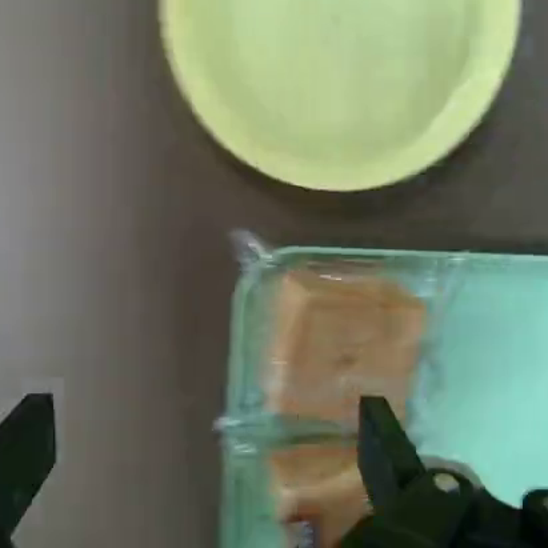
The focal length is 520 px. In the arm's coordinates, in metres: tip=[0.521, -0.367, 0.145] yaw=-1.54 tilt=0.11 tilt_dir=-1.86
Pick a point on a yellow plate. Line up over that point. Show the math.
Yellow plate: pixel (339, 40)
Where the gripper would land: (199, 282)
Gap right in the image ≈ 0.078 m
Gap up in the image ≈ 0.134 m
Image right, in the arm's axes = (cos(yaw), sin(yaw)) = (cos(-1.54), sin(-1.54)) = (0.031, -1.000)
Image up, in the arm's axes = (-sin(yaw), cos(yaw)) = (1.000, 0.031)
Move = gap right · image right + gap up · image up = 0.078 · (0.031, -1.000) + 0.134 · (1.000, 0.031) = (0.136, -0.074) m
New position = tip + move = (0.521, -0.367) + (0.136, -0.074) = (0.657, -0.441) m
Distance to move = √(0.136² + (-0.074)²) = 0.155 m
Already lined up (within 0.02 m)? 0.155 ≥ 0.02, so no
